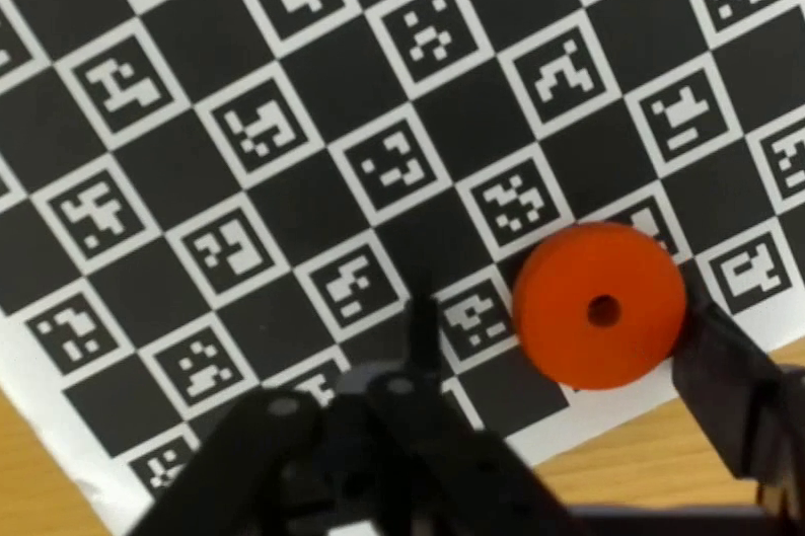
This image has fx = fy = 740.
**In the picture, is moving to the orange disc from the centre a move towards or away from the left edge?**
away from

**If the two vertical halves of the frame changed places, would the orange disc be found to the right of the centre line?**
no

